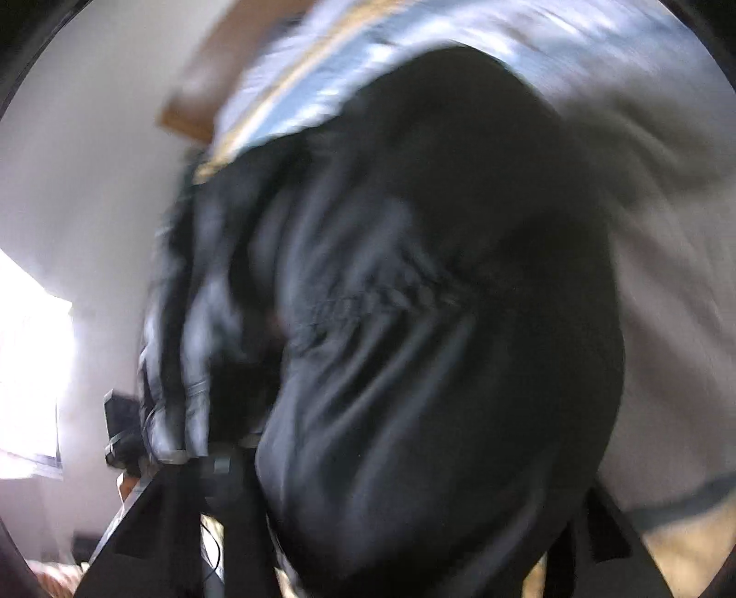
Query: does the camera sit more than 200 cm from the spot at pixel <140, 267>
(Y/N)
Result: N
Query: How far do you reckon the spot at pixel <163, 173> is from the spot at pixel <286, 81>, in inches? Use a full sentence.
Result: A straight line from the spot at pixel <163, 173> to the spot at pixel <286, 81> would be 49.5 in long.
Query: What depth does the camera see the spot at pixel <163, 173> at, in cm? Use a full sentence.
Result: The camera sees the spot at pixel <163, 173> at a depth of 131.8 cm.
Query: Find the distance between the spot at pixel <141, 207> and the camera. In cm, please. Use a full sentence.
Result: The spot at pixel <141, 207> is at a depth of 125.0 cm.
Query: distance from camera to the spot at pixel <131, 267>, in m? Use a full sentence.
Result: Looking through the camera, the spot at pixel <131, 267> is about 1.204 m away.
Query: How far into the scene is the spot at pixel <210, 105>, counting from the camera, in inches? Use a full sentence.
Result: The camera sees the spot at pixel <210, 105> at a depth of 41.6 in.
